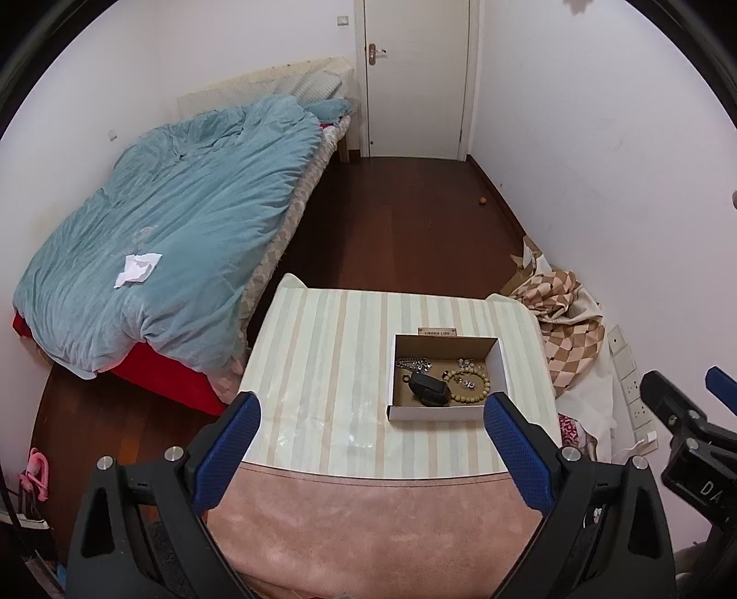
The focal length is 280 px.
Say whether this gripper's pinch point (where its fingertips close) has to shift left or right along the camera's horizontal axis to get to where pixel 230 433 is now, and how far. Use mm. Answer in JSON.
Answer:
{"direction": "left", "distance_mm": 49}

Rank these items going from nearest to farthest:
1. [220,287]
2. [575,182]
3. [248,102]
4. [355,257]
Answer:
[220,287], [575,182], [355,257], [248,102]

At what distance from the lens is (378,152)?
2.18 metres

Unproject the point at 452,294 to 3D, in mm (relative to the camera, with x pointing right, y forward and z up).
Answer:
(352, 1189, 80)

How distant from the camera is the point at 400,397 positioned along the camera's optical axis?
1.459 feet

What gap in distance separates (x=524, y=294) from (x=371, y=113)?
194.2 centimetres

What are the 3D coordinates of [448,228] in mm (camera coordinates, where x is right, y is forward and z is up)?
(437, 1493, 469)

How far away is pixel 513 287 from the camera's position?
974 mm

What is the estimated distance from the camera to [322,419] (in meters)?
0.42

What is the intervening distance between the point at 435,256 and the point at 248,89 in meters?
1.94

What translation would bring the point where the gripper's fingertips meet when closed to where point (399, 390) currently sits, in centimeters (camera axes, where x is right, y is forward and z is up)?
(4.8, 32.1, -9.4)

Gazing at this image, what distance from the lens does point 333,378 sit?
469 millimetres

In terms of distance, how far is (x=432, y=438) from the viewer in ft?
1.31

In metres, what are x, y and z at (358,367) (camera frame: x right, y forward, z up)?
(-0.022, 0.483, -0.094)

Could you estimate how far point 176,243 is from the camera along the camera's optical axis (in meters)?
0.47

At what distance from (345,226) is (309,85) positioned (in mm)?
1257

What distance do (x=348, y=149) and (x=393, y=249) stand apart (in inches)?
52.23

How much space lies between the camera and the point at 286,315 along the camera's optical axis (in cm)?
55.7

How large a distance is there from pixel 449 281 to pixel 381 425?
0.94m

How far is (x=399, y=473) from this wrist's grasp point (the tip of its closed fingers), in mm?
314

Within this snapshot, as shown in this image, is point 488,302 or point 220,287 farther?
point 488,302

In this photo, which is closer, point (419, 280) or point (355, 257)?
point (419, 280)

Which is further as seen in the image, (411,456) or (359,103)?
(359,103)

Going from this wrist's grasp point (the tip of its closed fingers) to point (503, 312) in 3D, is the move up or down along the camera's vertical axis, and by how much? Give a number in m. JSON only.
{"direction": "up", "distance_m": 0.035}

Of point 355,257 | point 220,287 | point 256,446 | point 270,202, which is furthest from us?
point 355,257

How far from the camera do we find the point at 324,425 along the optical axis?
1.367 ft

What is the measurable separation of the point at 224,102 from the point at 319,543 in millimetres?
2609
